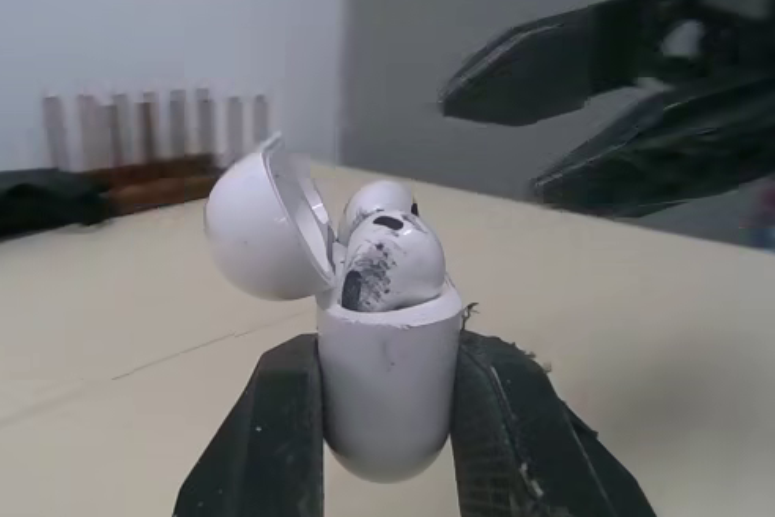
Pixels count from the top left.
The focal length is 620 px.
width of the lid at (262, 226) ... 1.7cm
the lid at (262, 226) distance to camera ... 7.8cm
